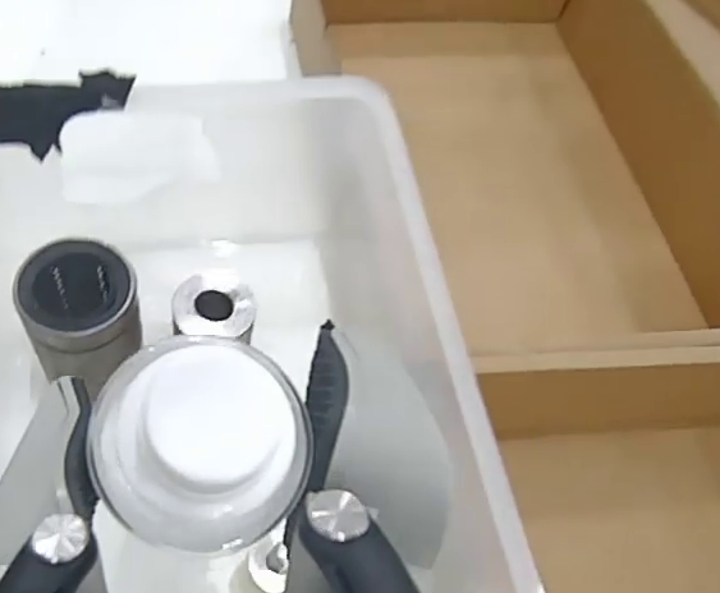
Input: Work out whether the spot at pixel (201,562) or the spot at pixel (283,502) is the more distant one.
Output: spot at pixel (201,562)
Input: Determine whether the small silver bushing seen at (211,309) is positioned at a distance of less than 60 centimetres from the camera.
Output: yes
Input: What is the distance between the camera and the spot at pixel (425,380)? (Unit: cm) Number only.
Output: 24.0
